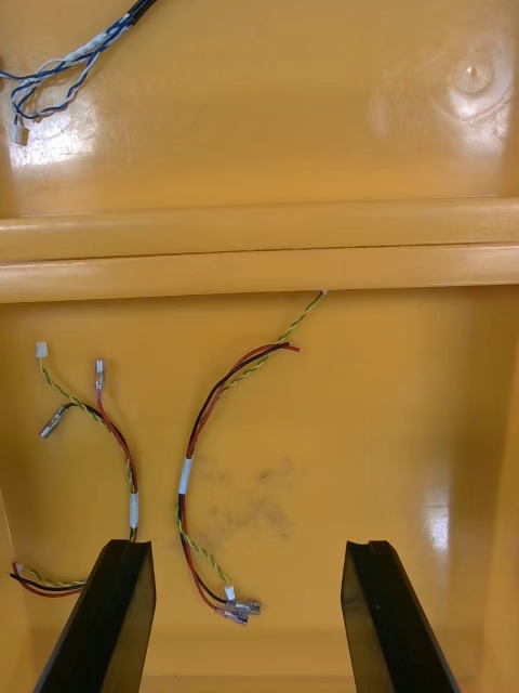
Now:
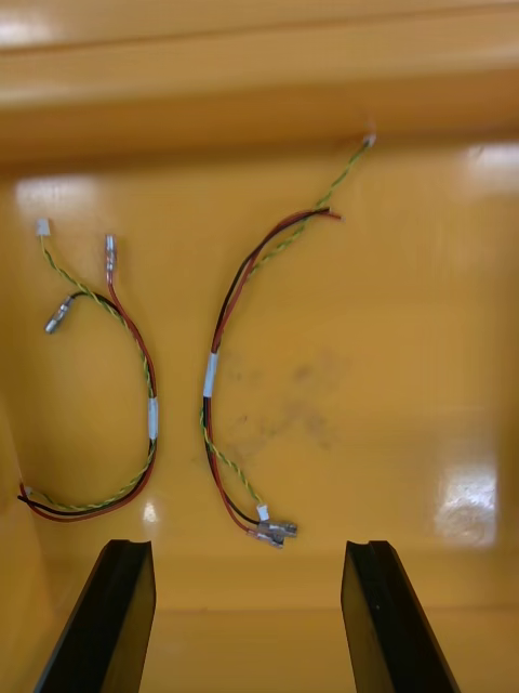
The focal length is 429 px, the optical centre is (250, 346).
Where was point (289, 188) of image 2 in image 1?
[255, 326]
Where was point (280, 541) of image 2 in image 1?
[245, 619]
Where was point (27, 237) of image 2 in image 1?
[28, 357]
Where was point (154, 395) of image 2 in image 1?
[135, 491]
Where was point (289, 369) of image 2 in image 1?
[253, 472]
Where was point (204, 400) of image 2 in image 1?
[179, 496]
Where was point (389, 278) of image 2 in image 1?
[341, 400]
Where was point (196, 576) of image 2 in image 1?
[169, 646]
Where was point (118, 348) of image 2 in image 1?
[104, 450]
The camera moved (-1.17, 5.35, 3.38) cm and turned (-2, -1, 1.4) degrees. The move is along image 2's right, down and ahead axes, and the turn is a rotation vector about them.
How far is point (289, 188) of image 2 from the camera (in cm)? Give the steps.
Same point in image 1: (255, 326)
Lens distortion: small
Without the rotation = (255, 326) rotated by (2, 1, -1.4) degrees = (262, 311)
Parallax in y = 311 - 188 = 123 px
Pixels from centre = 311 - 346 = -35 px
Depth = (focal length * move down - pixels from centre * move ahead) / parallax = (429 * 5.35 - (-35) * 3.38) / 123 = (2295.15 - (-118.3)) / 123 = 2413.45 / 123 = 19.6 cm
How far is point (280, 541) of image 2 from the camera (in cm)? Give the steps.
Same point in image 1: (245, 619)
Lens distortion: small
Without the rotation = (245, 619) rotated by (2, 1, -1.4) degrees = (259, 598)
Parallax in y = 598 - 541 = 57 px
Pixels from centre = 598 - 346 = 252 px
Depth = (focal length * move down - pixels from centre * move ahead) / parallax = (429 * 5.35 - 252 * 3.38) / 57 = (2295.15 - 851.76) / 57 = 1443.39 / 57 = 25.3 cm
